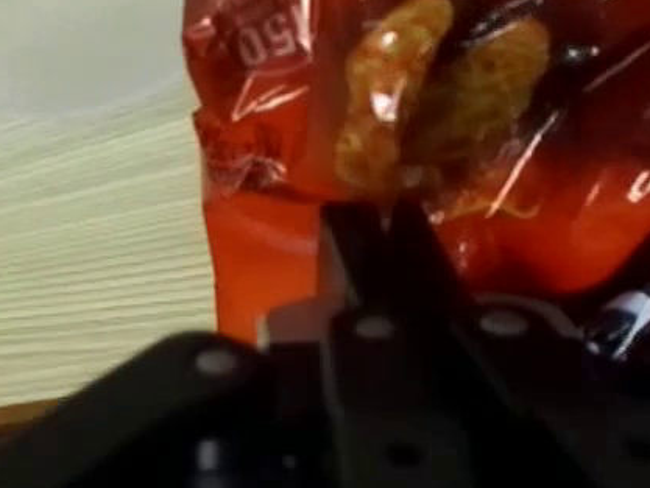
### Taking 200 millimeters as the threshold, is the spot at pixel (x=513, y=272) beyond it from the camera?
no

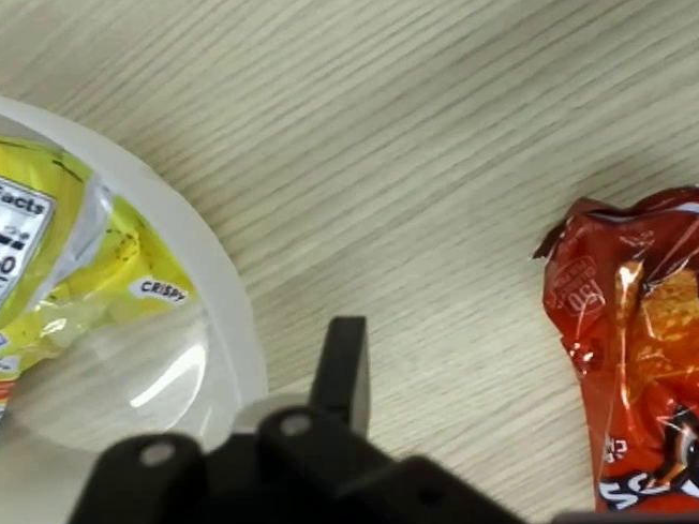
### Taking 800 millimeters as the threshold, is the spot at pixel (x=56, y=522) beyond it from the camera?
no

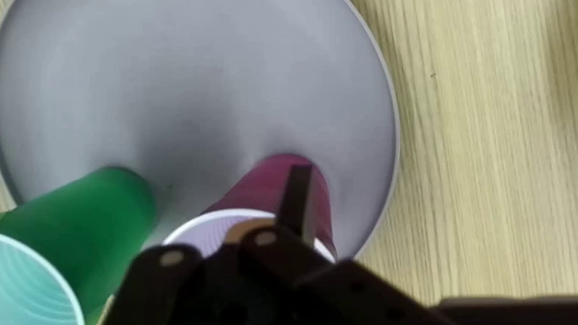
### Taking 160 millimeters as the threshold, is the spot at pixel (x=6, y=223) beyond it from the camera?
yes

